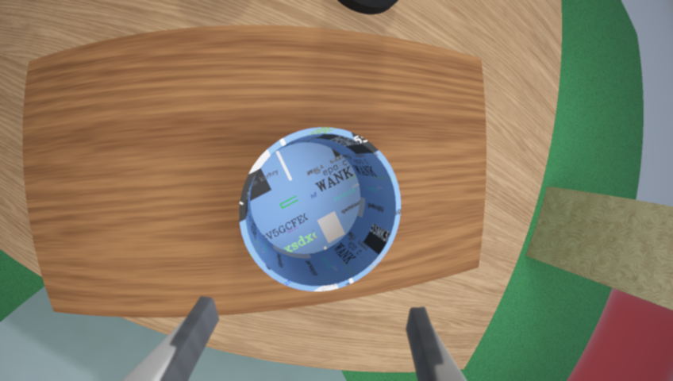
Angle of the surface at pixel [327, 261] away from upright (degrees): 3 degrees
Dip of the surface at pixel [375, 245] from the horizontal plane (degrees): 87 degrees
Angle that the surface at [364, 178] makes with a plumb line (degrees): 3 degrees
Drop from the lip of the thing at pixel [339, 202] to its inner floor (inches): 3 inches
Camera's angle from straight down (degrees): 19 degrees
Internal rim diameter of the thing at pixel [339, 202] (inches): 5 inches
